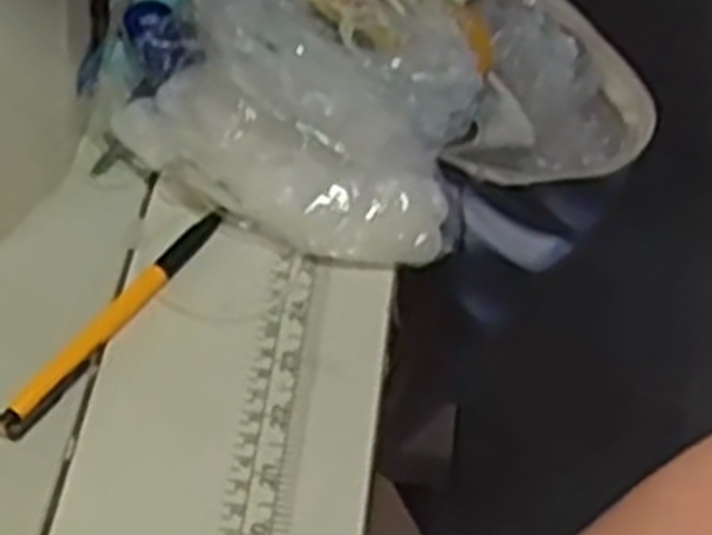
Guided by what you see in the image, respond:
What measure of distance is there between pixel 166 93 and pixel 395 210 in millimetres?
118

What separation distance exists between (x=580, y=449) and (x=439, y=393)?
0.220 metres

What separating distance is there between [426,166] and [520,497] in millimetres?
1172

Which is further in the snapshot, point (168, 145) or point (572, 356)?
point (572, 356)

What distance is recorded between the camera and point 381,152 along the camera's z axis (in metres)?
0.518

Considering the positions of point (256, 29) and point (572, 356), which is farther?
point (572, 356)

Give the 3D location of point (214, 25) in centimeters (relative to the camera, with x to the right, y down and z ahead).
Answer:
(-5.7, -9.8, 49.3)

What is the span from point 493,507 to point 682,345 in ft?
1.073

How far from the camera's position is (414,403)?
1.566 meters

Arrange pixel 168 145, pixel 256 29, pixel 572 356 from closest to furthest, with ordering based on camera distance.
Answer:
pixel 256 29 → pixel 168 145 → pixel 572 356

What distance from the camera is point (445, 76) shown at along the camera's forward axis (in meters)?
0.506

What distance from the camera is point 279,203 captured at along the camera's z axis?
1.723 ft

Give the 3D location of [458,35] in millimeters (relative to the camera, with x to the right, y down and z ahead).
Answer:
(51, -114, 595)

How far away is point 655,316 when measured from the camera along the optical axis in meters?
1.549

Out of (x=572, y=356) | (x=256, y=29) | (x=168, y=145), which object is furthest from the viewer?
(x=572, y=356)

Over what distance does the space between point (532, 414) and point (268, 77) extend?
115.4 centimetres

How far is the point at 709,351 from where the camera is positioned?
1579 millimetres

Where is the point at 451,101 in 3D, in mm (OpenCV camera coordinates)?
(40, -70, 511)

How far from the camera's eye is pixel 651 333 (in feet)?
5.106

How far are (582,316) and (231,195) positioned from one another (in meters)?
1.053

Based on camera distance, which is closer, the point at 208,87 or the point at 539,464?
the point at 208,87

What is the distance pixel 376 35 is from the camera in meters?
0.592

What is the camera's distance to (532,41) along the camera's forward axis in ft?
2.181
